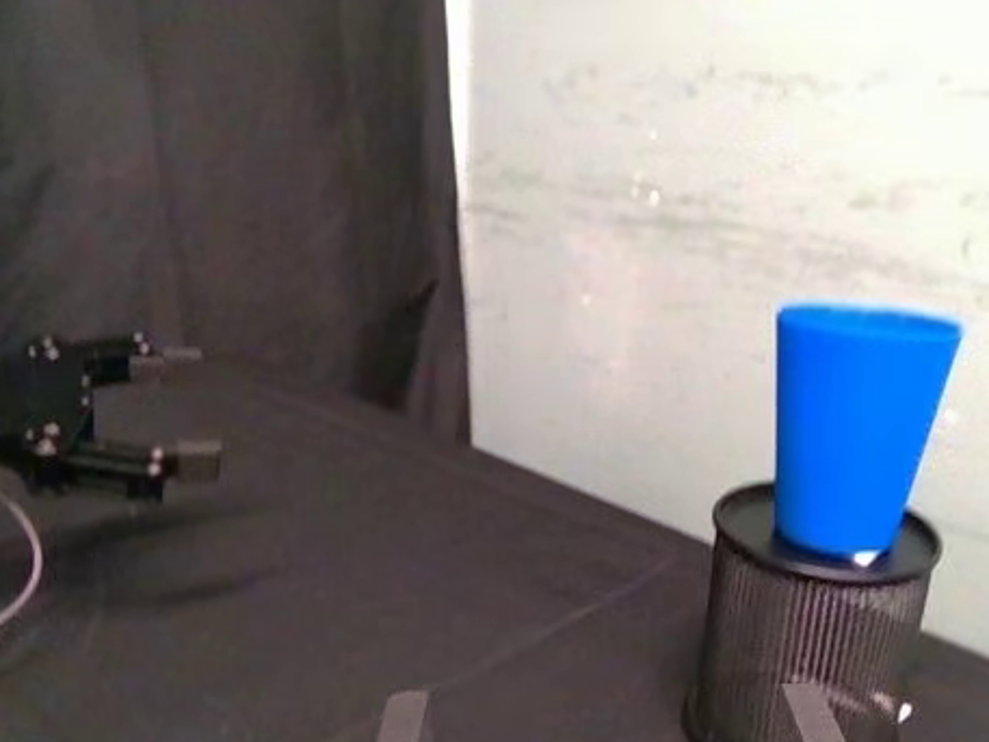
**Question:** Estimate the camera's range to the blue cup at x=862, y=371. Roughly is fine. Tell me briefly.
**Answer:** Approximately 279 millimetres.

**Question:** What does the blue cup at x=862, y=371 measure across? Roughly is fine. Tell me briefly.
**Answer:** Around 50 millimetres, I'd say.

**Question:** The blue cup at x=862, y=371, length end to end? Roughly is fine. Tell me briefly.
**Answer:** Approximately 94 millimetres.

